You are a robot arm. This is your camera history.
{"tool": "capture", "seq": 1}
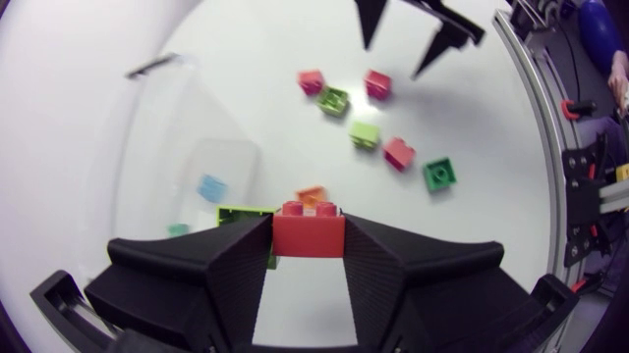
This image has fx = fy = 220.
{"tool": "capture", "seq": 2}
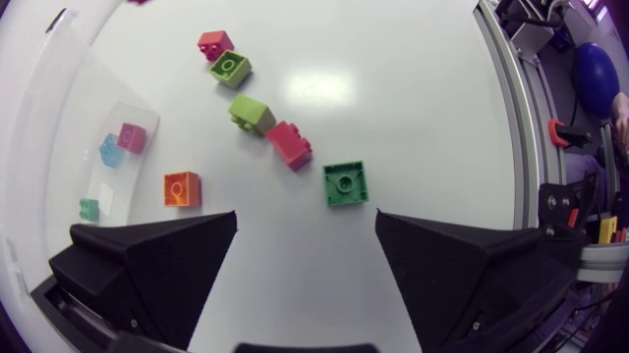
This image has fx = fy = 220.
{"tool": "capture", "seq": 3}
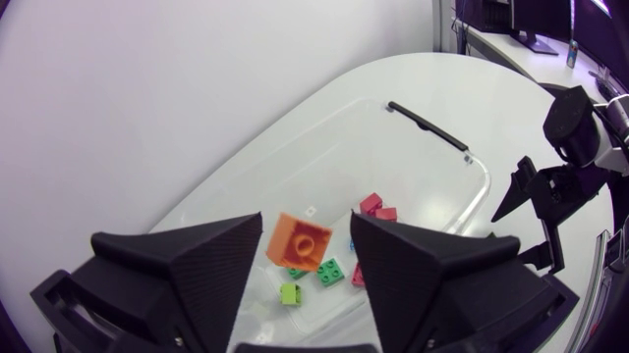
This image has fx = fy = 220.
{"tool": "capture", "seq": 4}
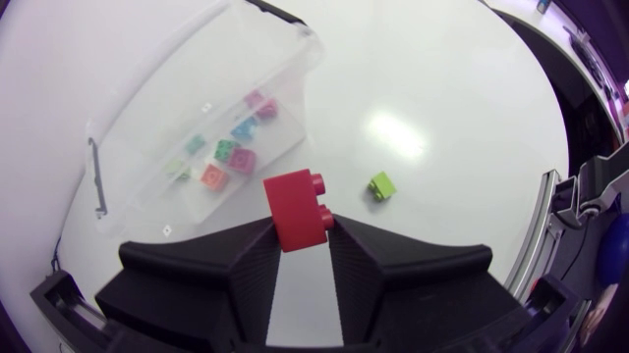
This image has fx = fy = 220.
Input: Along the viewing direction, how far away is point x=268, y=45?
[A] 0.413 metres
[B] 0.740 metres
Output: A
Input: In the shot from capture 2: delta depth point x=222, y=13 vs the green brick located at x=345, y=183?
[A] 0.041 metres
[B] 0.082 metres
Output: B
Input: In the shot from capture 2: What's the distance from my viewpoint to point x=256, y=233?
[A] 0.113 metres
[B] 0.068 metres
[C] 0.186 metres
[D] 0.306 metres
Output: C
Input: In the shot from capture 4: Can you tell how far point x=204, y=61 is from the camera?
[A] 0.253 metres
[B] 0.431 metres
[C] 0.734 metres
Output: B
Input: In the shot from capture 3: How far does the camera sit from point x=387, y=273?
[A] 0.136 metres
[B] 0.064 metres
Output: B
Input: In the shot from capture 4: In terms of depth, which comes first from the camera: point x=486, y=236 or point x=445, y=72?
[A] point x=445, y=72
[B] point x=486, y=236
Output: B
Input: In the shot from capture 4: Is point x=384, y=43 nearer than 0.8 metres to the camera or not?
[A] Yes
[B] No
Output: A
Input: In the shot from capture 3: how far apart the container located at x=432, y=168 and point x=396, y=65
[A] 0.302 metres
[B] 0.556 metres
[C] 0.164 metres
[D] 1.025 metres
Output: B
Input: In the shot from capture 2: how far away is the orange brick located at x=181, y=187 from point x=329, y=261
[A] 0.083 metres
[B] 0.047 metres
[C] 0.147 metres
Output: C
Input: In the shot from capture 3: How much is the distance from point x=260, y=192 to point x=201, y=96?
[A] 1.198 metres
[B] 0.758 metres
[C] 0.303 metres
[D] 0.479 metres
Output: C
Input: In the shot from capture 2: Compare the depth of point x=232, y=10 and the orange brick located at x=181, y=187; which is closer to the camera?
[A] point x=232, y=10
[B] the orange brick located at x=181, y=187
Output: B
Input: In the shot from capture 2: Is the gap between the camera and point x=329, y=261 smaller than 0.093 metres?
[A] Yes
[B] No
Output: B
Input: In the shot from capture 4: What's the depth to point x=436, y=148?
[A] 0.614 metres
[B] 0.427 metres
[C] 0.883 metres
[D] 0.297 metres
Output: D
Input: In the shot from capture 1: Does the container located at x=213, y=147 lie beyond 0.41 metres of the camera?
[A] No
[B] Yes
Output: A
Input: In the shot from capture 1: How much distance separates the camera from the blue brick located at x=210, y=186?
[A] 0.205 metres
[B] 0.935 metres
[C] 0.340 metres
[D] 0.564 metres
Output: A
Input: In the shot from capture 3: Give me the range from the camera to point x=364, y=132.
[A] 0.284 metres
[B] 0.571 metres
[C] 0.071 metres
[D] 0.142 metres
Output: A
